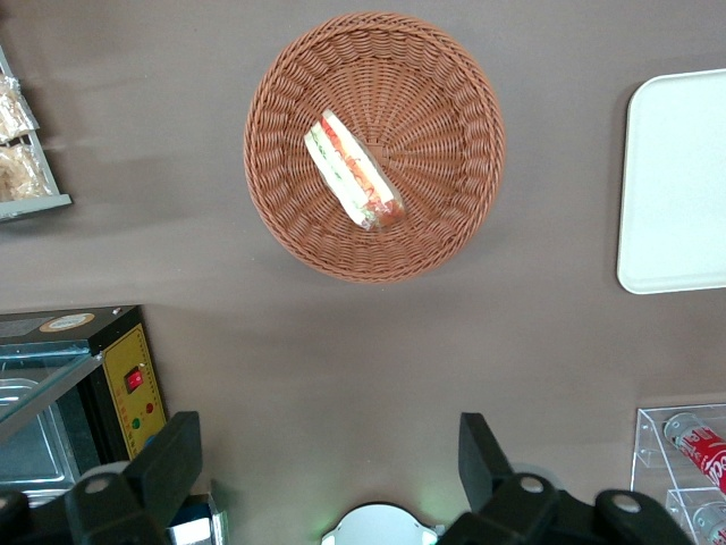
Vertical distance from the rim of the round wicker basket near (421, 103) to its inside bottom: 4.6 centimeters
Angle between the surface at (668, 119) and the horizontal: 0°
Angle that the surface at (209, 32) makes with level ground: 0°
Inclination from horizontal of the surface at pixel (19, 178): 8°
